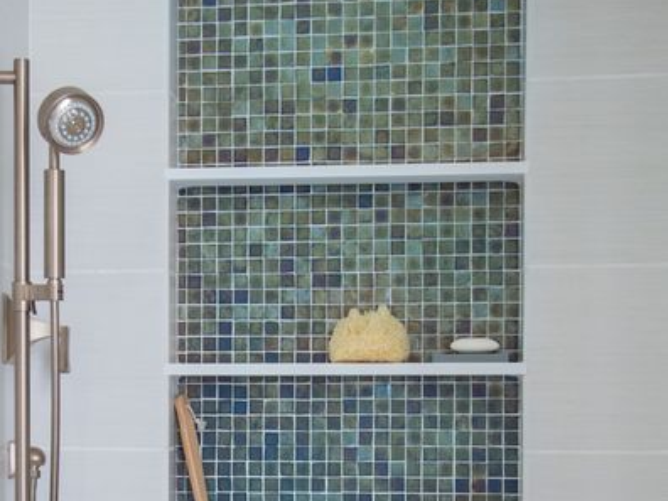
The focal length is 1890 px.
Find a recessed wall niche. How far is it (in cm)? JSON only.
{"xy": [339, 223], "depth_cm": 298.3}
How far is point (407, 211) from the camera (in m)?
2.963
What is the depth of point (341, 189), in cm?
298.4
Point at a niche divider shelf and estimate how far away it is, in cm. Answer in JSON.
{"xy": [344, 370], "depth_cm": 291.4}
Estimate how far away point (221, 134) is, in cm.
301.2
